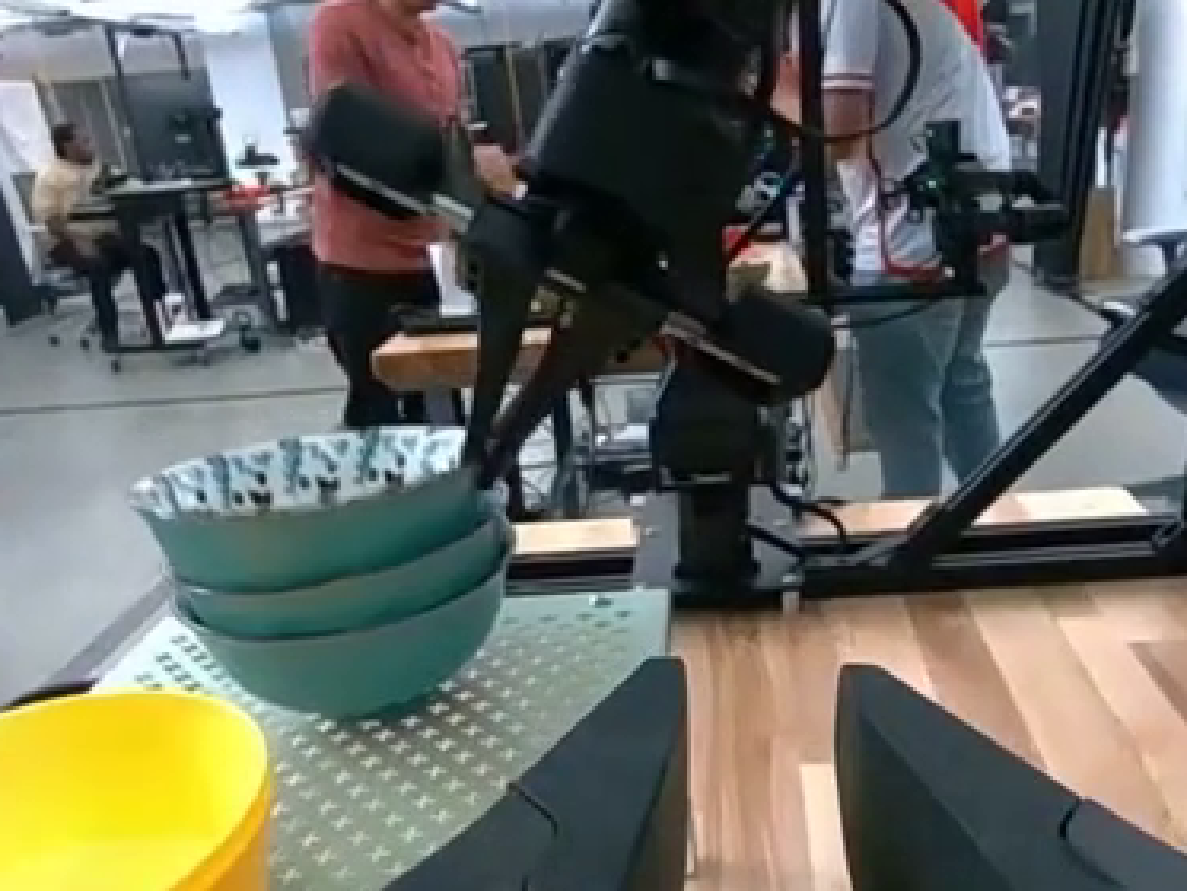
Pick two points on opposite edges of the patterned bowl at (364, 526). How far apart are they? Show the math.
Physical span ≈ 10.2 cm
Edges: (158, 539), (470, 477)
Apparent span = √((470 − 158)² + (539 − 477)²) = 318 px
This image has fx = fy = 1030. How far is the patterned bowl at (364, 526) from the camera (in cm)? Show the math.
Depth = focal length × physical span / apparent span = 1030 × 10.2 / 318 = 33.0 cm
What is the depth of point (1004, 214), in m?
1.704
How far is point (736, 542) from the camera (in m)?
0.779
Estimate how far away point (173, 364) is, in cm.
581.6
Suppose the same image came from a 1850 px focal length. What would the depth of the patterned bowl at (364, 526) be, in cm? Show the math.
Depth = focal length × physical span / apparent span = 1850 × 10.2 / 318 = 59.3 cm
